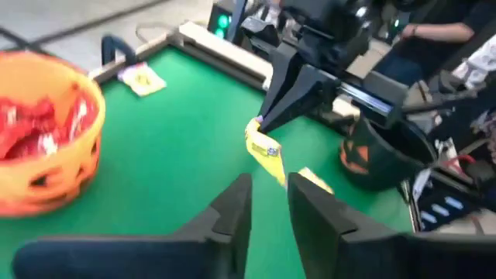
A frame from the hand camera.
Would you say the black bucket at x=384, y=154 is less than 1000 millimetres from the gripper's fingertips? (Y/N)
Answer: Y
Approach-axis distance from fingertips to the orange bucket at x=43, y=179, please. I need it in millimeters.
Answer: About 133 millimetres
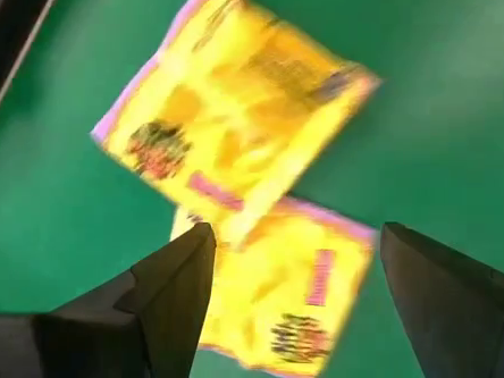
Would you say the yellow candy packet at x=240, y=99 is less than 45 millimetres from the gripper's fingertips? (Y/N)
Answer: N
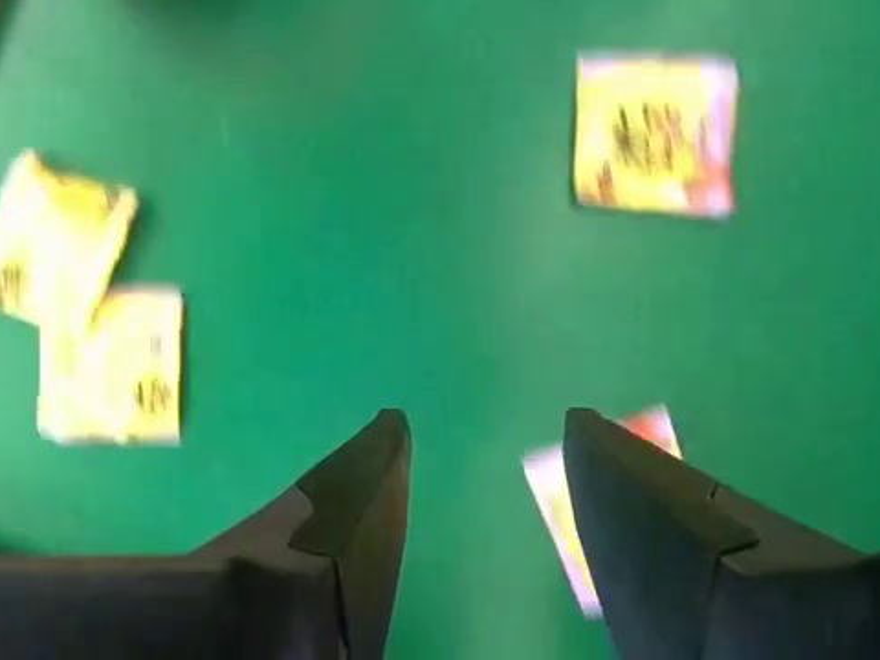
Would you say the yellow candy packet at x=46, y=250 is less than 230 millimetres from the gripper's fingertips? (Y/N)
Answer: N
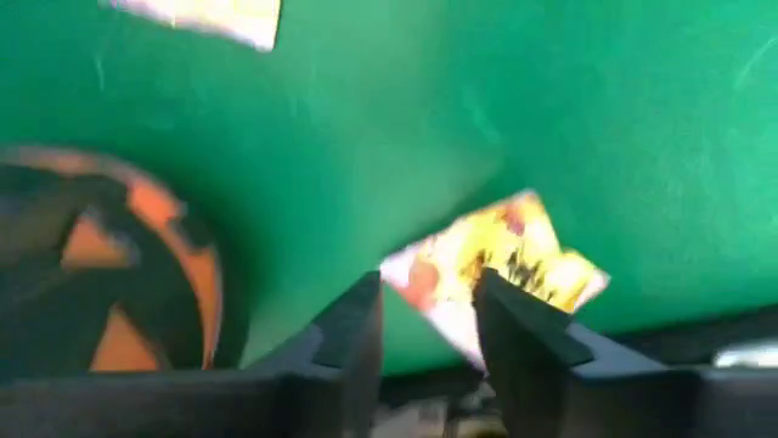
Would you say the yellow candy packet at x=501, y=239 is less than 100 millimetres from the gripper's fingertips? (Y/N)
Answer: Y
